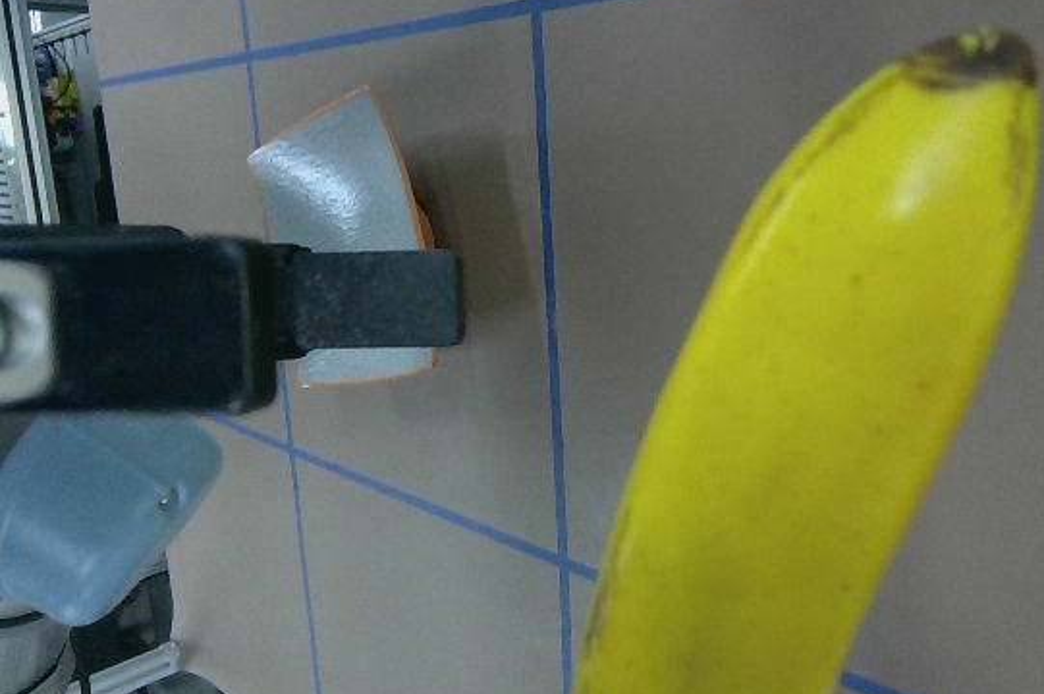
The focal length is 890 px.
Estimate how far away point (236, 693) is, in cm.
115.6
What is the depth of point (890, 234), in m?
0.10
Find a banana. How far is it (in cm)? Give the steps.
Position in the image: (817, 394)
Edge pixels: (677, 359), (937, 464)
Apparent size = √((937 − 677)² + (464 − 359)²) = 280 px
Actual size ≈ 3.3 cm
Depth = focal length × actual size ÷ apparent size = 890 × 3.3 ÷ 280 = 10.5 cm
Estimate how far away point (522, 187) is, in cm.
62.1
